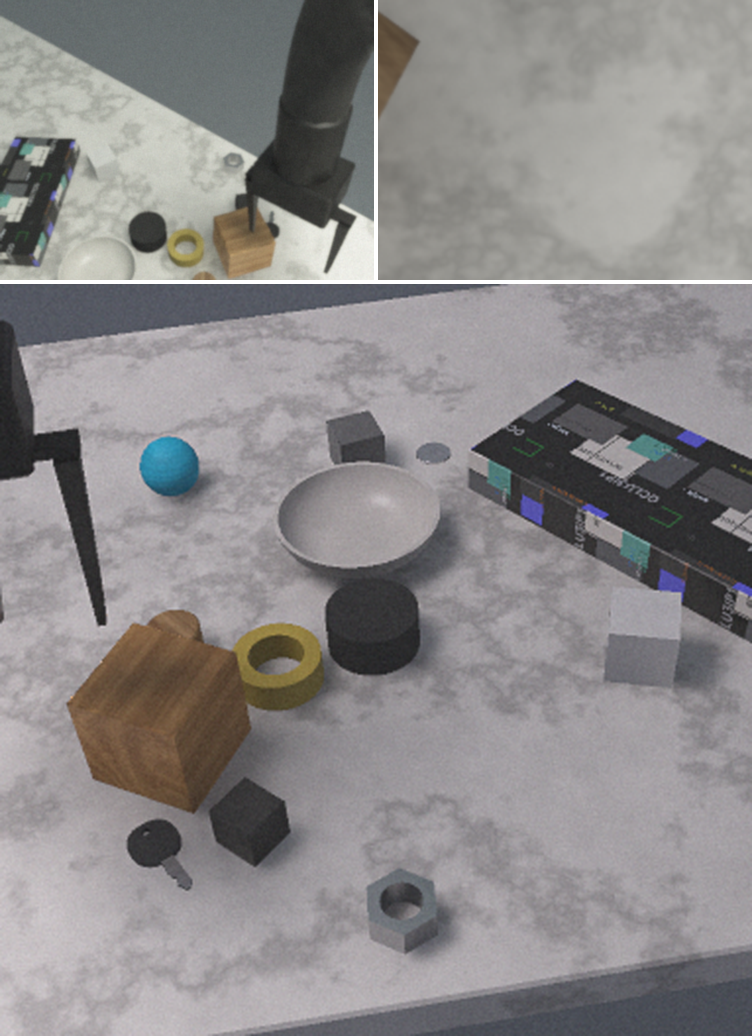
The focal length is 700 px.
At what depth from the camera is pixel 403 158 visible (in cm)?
17.7

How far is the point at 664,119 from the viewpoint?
17.9 centimetres

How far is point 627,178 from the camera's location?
0.603 ft

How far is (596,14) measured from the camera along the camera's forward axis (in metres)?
0.168
